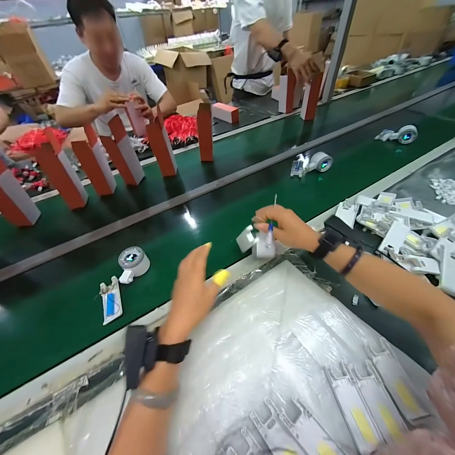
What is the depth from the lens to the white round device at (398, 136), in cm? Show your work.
Opposite edges: (374, 139), (417, 130)
Physical size parallel to the image plane ≈ 18.6 cm
Size in pixels = √((417 - 374)² + (139 - 130)²) = 44 px
Focal length ≈ 200 px
Depth = focal length · physical size / size in pixels = 200 · 18.6 / 44 = 84.5 cm
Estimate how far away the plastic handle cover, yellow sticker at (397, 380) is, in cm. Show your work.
Opposite edges: (373, 341), (420, 421)
Physical size parallel to the image plane ≈ 15.0 cm
Size in pixels = √((420 - 373)² + (421 - 341)²) = 93 px
Depth = focal length · physical size / size in pixels = 200 · 15.0 / 93 = 32.3 cm
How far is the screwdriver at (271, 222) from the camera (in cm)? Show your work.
Opposite edges: (274, 194), (270, 241)
Physical size parallel to the image plane ≈ 10.2 cm
Size in pixels = √((274 - 270)² + (241 - 194)²) = 47 px
Depth = focal length · physical size / size in pixels = 200 · 10.2 / 47 = 43.4 cm
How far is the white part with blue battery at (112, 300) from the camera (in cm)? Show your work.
Opposite edges: (111, 277), (116, 319)
Physical size parallel to the image plane ≈ 9.6 cm
Size in pixels = √((116 - 111)² + (319 - 277)²) = 42 px
Depth = focal length · physical size / size in pixels = 200 · 9.6 / 42 = 45.7 cm
